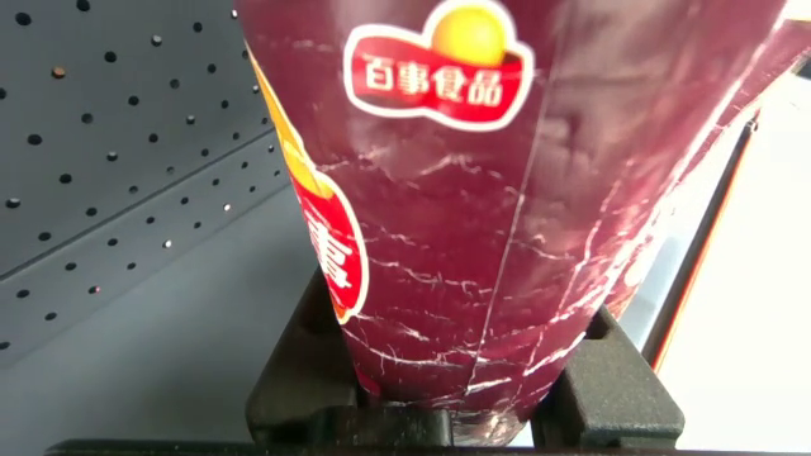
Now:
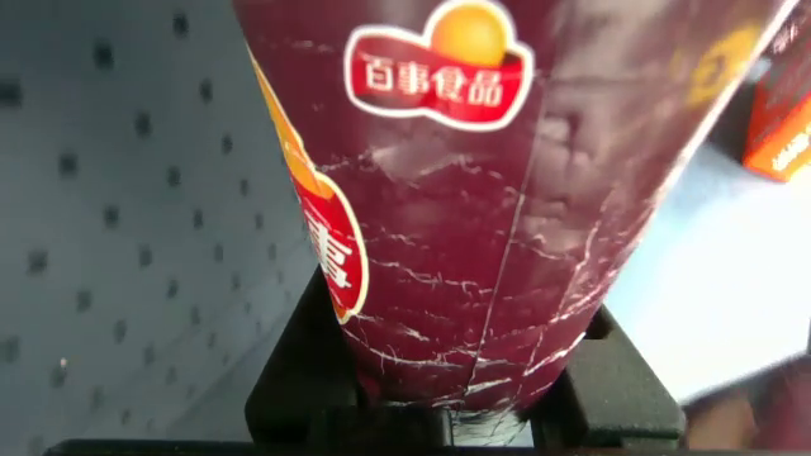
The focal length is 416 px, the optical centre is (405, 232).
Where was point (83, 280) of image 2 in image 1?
[137, 75]
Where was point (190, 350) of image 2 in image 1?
[199, 174]
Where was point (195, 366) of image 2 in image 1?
[202, 192]
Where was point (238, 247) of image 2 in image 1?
[238, 98]
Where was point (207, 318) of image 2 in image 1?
[213, 151]
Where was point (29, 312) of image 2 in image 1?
[105, 84]
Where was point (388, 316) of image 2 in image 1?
on the gripper
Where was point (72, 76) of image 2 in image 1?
out of view
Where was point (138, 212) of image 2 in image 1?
[174, 37]
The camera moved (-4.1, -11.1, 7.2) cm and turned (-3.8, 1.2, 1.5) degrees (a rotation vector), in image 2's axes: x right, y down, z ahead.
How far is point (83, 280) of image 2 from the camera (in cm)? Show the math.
Same point in image 1: (137, 75)
Lens distortion: small
Without the rotation = (137, 75) rotated by (3.8, -1.2, -1.5) degrees = (112, 48)
Shift in y = 48 − 280 = -232 px
Pixels from centre = 48 − 232 = -184 px
Depth = (focal length × move down − pixels from centre × move ahead) / shift = (416 × (-11.1) − (-184) × 7.2) / (-232) = (-4617.6 − (-1324.8)) / (-232) = -3292.8 / (-232) = 14.2 cm
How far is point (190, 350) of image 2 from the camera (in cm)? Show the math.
Same point in image 1: (199, 174)
Lens distortion: small
Without the rotation = (199, 174) rotated by (3.8, -1.2, -1.5) degrees = (184, 150)
Shift in y = 150 − 350 = -200 px
Pixels from centre = 150 − 232 = -82 px
Depth = (focal length × move down − pixels from centre × move ahead) / shift = (416 × (-11.1) − (-82) × 7.2) / (-200) = (-4617.6 − (-590.4)) / (-200) = -4027.2 / (-200) = 20.1 cm
